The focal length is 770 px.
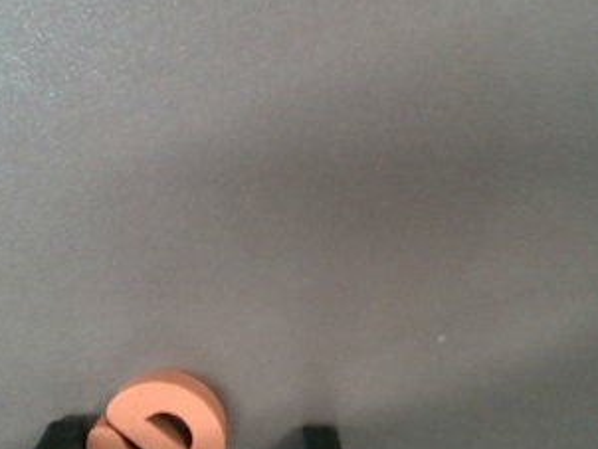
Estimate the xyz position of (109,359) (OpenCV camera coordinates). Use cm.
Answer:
(-3.8, 2.7, 15.4)

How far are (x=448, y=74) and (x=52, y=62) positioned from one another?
0.249 ft

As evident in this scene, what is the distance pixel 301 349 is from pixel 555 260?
52mm

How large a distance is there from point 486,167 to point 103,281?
0.256 feet

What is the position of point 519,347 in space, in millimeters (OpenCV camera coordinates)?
(43, 24, 155)

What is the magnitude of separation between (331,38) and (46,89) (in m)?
0.056

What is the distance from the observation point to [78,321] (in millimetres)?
153

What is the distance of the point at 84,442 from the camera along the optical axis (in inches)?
6.11

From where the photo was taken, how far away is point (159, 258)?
151 millimetres

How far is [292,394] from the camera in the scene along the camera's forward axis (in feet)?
0.511

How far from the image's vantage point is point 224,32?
5.66 inches

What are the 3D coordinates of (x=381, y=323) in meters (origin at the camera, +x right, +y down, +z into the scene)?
(0.016, 0.019, 0.154)

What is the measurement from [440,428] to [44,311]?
83 mm

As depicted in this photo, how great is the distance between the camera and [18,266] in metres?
0.150

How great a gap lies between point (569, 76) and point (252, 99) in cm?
6.0

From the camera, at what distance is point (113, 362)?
154 mm

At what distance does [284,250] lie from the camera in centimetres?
15.1

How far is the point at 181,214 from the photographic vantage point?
0.490ft
